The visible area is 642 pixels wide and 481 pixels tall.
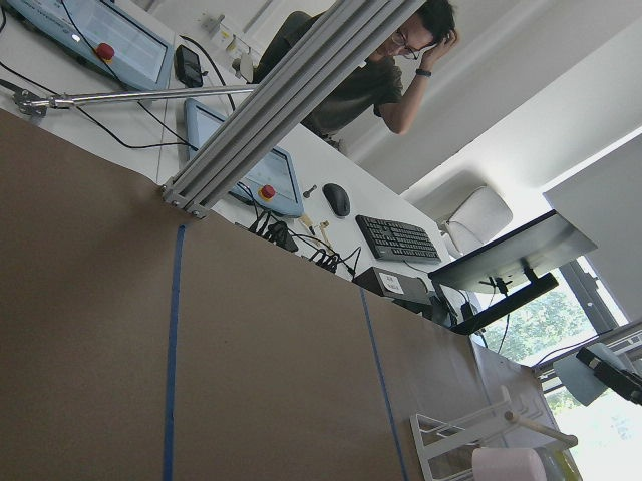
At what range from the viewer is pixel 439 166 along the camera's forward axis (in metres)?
2.420

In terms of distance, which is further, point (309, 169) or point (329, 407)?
point (309, 169)

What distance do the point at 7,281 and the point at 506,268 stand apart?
1073 millimetres

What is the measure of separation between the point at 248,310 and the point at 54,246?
0.256m

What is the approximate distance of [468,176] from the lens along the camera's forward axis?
99.39 inches

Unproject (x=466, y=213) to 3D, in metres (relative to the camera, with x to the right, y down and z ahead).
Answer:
(0.793, -0.159, 2.542)

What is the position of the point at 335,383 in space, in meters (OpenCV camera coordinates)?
(0.021, 0.211, 0.701)

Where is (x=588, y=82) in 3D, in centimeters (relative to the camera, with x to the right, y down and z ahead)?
(123.7, -74.5, 215.4)

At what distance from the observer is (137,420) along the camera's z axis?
0.452 m

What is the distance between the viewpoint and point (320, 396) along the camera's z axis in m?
0.660

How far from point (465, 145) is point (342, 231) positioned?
4.501 feet

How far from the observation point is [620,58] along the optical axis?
2.078 meters

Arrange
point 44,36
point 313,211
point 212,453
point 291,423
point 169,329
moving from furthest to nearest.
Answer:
point 313,211, point 44,36, point 291,423, point 169,329, point 212,453

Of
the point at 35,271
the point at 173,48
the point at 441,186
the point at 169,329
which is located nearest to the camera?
the point at 35,271

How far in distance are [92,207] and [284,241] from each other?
349 mm

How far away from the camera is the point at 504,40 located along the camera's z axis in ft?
7.460

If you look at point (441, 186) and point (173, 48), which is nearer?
point (173, 48)

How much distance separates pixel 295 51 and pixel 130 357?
37.3 cm

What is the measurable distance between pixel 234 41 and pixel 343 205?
61.76 inches

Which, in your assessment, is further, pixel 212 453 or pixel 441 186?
pixel 441 186

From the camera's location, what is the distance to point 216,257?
66.1cm

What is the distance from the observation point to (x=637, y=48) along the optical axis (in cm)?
205.0

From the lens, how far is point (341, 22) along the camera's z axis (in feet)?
1.604
